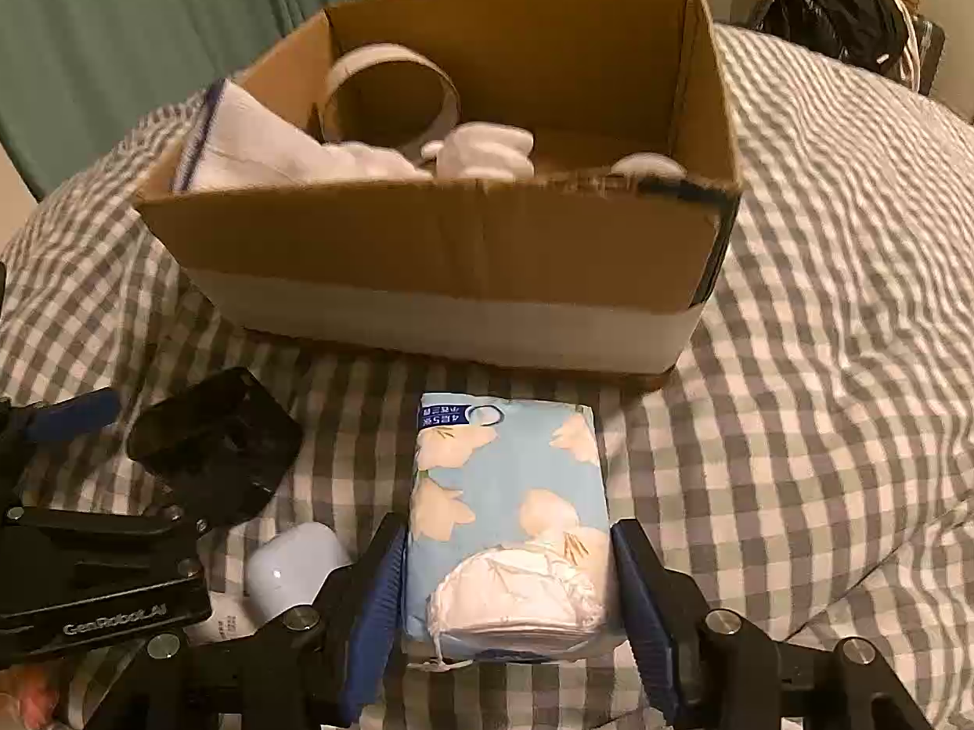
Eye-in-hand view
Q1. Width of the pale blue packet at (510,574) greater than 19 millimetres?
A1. yes

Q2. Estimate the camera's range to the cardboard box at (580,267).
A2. It's roughly 14.4 centimetres from the lens.

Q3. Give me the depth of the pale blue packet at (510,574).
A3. Its depth is about 9.8 centimetres.

